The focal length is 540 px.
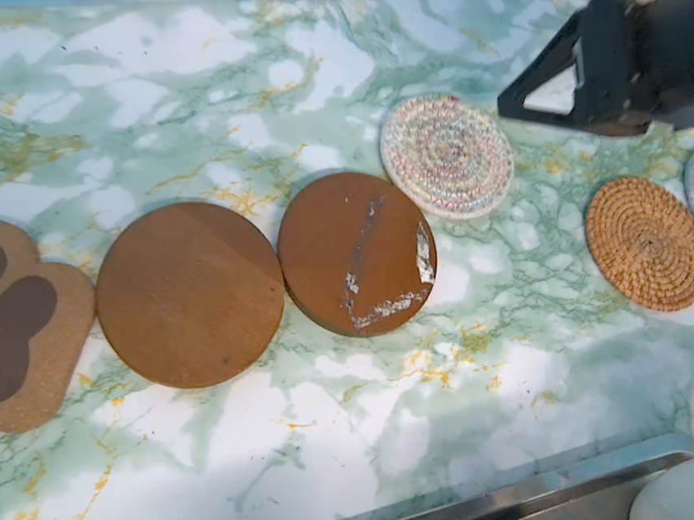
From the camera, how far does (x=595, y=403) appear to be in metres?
0.372

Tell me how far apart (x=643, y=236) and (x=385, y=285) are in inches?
8.69

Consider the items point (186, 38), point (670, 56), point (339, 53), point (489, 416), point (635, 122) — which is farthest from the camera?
point (339, 53)

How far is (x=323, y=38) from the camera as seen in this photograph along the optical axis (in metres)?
0.438

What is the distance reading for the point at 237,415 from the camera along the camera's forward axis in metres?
0.319

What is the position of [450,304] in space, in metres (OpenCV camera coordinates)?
(0.072, 0.028, 0.375)

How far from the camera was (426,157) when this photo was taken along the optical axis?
0.408m

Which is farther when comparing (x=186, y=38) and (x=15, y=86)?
(x=186, y=38)

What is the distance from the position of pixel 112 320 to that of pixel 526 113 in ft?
0.904

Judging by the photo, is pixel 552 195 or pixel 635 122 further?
pixel 552 195

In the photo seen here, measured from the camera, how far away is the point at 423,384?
0.351 m

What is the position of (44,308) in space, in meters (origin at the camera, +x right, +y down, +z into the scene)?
(-0.172, 0.025, 0.310)

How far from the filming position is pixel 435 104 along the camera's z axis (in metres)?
0.433

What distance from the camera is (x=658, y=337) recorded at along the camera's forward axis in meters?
0.402

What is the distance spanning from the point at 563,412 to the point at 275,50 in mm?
325

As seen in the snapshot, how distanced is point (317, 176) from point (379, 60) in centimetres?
12.0

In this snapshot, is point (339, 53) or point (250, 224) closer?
point (250, 224)

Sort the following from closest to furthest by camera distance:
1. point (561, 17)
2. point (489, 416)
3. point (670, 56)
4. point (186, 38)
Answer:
point (670, 56), point (489, 416), point (186, 38), point (561, 17)

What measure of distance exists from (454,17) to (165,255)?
0.322 metres

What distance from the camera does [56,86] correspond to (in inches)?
14.55

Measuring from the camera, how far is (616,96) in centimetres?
26.6

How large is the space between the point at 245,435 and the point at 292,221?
0.423ft

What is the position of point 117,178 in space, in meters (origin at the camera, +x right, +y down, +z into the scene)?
(-0.150, -0.052, 0.355)
